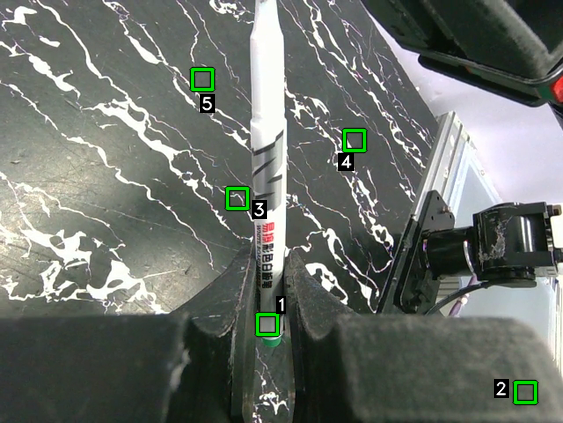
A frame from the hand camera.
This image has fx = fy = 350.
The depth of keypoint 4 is 41.6 cm.
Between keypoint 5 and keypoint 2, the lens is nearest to keypoint 2.
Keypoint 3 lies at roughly 29.7 cm from the camera.
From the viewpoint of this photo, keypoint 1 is 12.6 cm away.
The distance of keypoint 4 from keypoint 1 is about 33.2 cm.
